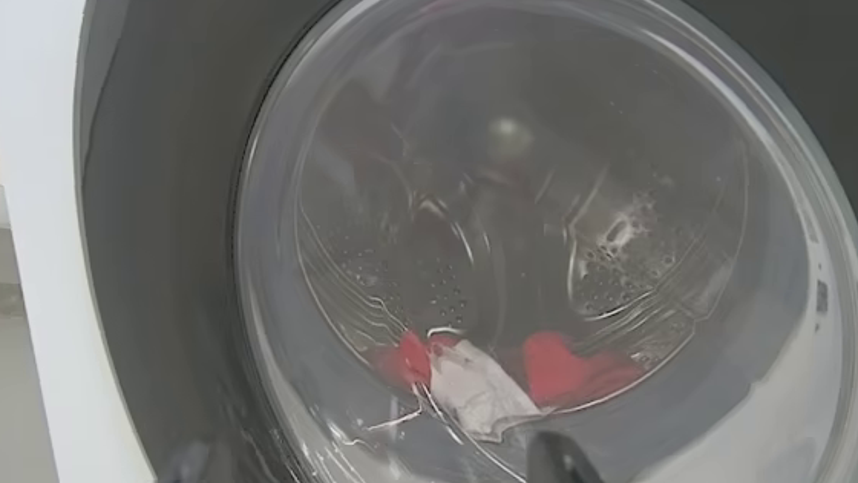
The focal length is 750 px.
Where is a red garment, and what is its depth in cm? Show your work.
Position in the image: (569, 381)
Edge pixels: (526, 370), (641, 370)
Size in pixels = 641 − 526 = 115 px
True size ≈ 7.5 cm
Depth = focal length × true size / size in pixels = 750 × 7.5 / 115 = 48.9 cm
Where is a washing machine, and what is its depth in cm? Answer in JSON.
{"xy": [746, 135], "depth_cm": 37.1}
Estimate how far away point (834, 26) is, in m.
0.31
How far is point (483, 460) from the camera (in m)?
0.49
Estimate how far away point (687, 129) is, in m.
0.38
